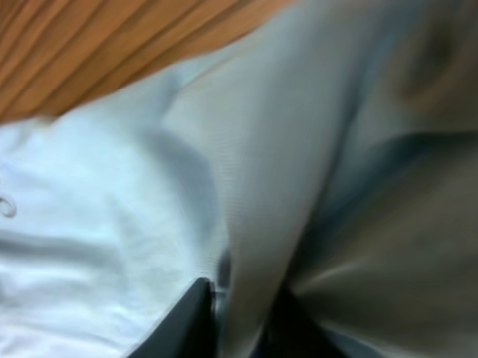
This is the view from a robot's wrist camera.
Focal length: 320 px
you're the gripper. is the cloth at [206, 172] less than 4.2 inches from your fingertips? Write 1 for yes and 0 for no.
1

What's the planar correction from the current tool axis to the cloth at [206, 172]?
left by 0.4 inches, up by 1.0 inches

